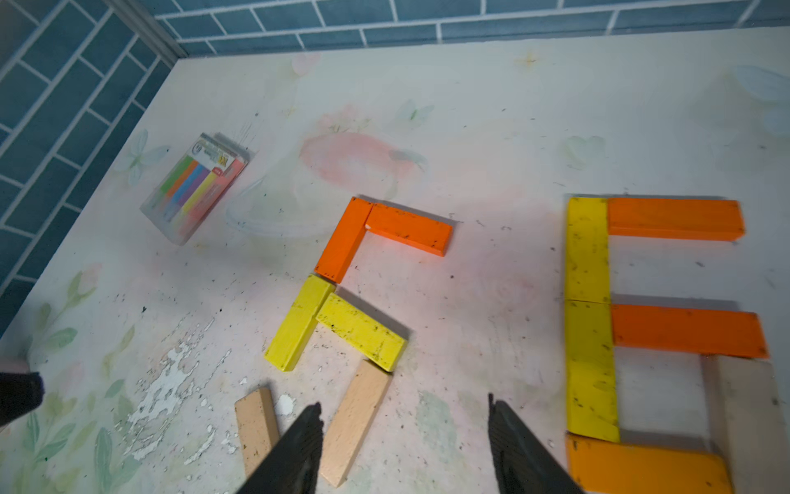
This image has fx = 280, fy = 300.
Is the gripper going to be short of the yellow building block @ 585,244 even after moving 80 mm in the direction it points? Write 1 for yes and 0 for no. 1
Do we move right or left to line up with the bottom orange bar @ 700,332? right
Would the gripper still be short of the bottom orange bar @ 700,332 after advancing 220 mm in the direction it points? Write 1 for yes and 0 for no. 0
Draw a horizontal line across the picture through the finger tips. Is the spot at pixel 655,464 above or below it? below
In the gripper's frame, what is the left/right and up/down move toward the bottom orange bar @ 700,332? right 216 mm, down 46 mm
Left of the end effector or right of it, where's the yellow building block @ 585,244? right
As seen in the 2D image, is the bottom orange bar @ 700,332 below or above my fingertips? above
